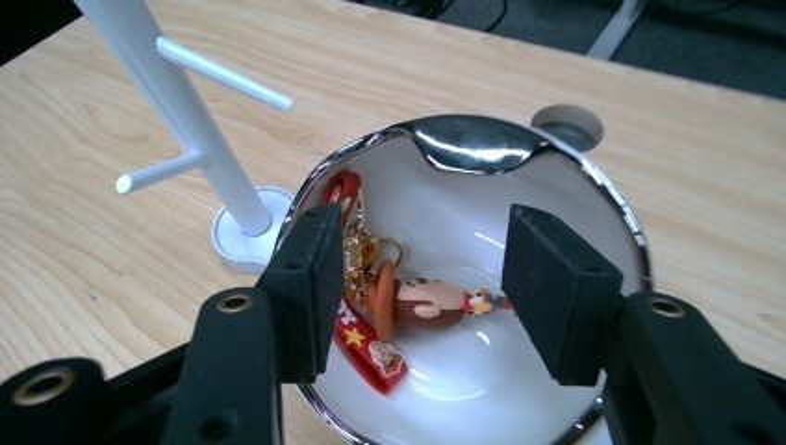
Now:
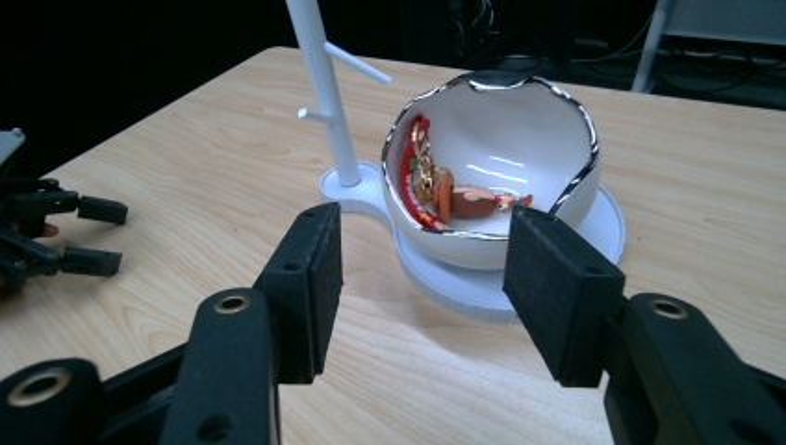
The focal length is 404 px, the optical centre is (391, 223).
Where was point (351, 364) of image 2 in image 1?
out of view
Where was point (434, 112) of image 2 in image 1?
[367, 168]
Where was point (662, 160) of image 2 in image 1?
[699, 198]
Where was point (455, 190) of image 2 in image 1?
[401, 294]
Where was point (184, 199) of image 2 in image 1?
[23, 234]
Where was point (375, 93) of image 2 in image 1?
[304, 54]
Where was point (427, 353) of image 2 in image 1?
out of view
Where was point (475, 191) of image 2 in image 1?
[433, 301]
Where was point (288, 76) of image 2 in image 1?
[187, 18]
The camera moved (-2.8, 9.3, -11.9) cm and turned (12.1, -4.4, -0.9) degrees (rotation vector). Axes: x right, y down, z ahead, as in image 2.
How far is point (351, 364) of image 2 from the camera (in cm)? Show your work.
Match in image 1: out of view, so can't triangulate
Estimated depth ≈ 25.9 cm
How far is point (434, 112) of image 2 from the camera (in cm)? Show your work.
Match in image 1: (367, 168)
Lens distortion: small
Without the rotation = (367, 168) rotated by (-12.1, 4.4, 0.9) degrees = (398, 254)
Parallax in y = 254 - 112 = 142 px
Pixels from centre = 254 - 223 = 31 px
Depth = (focal length · move down - pixels from centre · move ahead) / parallax = (404 · 9.3 - 31 · (-11.9)) / 142 = (3757.2 - (-368.9)) / 142 = 4126.1 / 142 = 29.1 cm
